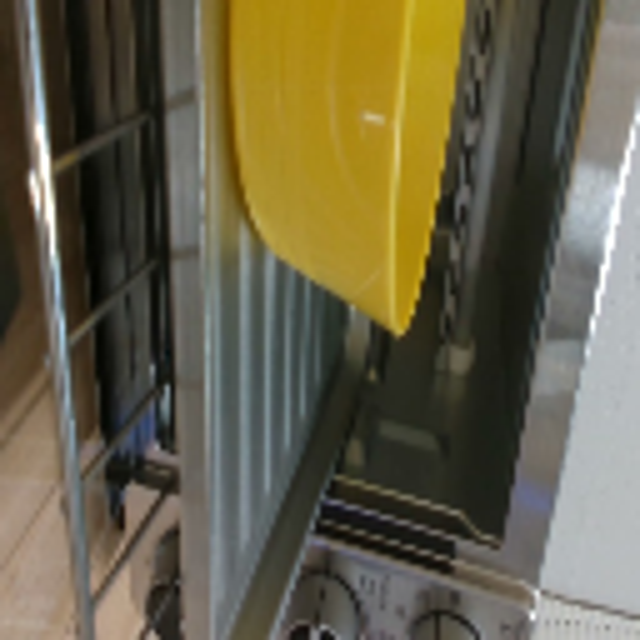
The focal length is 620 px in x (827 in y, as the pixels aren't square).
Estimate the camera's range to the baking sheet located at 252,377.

Approx. 202 millimetres.

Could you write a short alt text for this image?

A yellow dish-like object beside a ribbed metal tray at an open oven-like appliance.

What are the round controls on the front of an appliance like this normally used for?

They are turned to adjust the appliance's settings.

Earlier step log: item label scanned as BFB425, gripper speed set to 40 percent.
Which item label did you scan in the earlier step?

BFB425

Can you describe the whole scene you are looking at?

I see a close, tilted view of an oven-like appliance with a dark interior and dials on its front. A smooth yellow dish-like object sits by a ribbed metal tray, and a wire rack is off to one side. A pale, wood-like surface shows at the edge of the view.

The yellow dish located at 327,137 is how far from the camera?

Approx. 138 millimetres.

